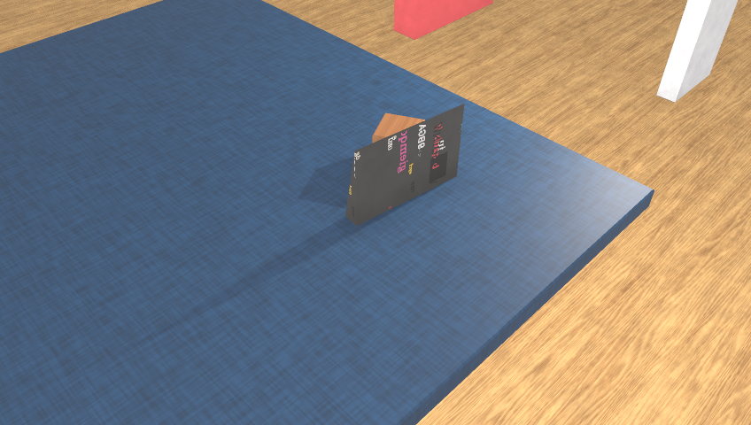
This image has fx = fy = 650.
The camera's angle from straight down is 49 degrees.
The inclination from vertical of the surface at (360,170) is 0 degrees.
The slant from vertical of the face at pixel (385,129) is 90 degrees.
